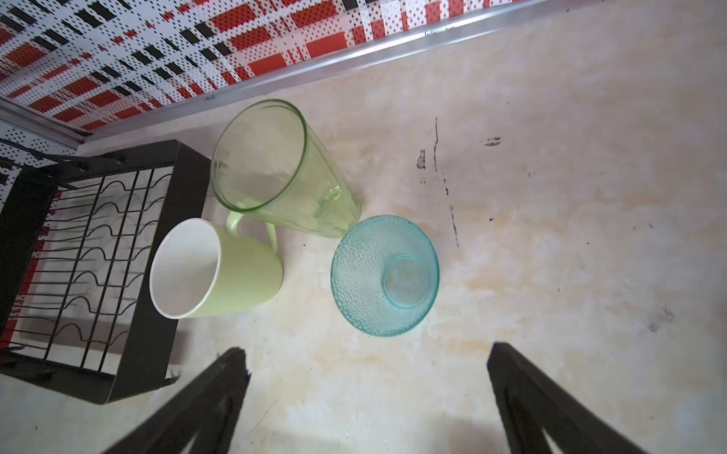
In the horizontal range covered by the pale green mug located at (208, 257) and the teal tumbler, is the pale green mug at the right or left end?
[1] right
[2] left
2
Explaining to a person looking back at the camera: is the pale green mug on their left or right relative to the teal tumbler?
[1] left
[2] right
2
